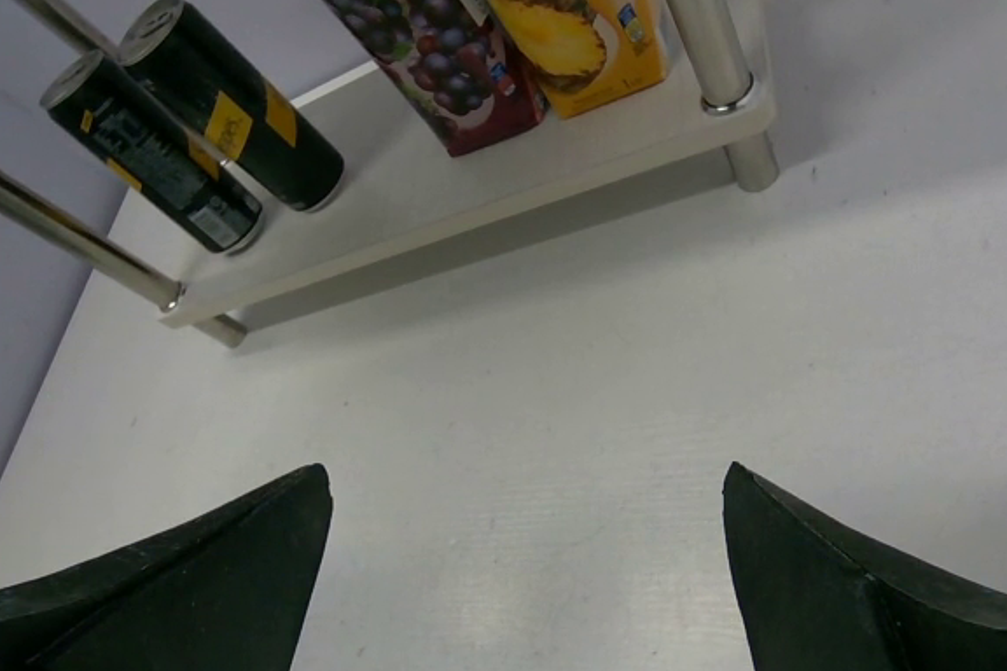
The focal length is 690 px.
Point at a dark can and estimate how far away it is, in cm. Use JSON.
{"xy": [173, 51], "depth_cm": 39.5}
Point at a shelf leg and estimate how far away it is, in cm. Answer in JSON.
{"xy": [701, 13], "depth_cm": 31.0}
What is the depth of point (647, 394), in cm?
37.9
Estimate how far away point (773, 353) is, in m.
0.35
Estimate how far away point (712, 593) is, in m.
0.32
